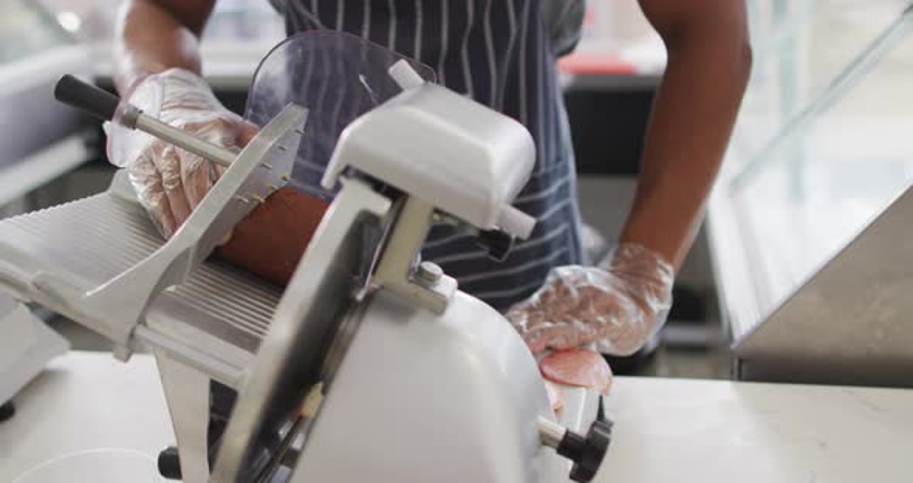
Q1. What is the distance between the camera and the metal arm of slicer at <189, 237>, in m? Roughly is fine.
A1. 1.04 metres.

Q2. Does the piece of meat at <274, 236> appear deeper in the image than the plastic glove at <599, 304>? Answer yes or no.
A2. No.

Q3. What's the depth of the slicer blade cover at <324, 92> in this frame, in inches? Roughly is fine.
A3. 47 inches.

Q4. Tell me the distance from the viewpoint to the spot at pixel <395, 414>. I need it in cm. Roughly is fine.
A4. 104 centimetres.

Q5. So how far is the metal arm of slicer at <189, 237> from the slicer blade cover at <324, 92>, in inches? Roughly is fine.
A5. 9 inches.

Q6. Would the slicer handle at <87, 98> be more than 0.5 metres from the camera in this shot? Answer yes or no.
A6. Yes.

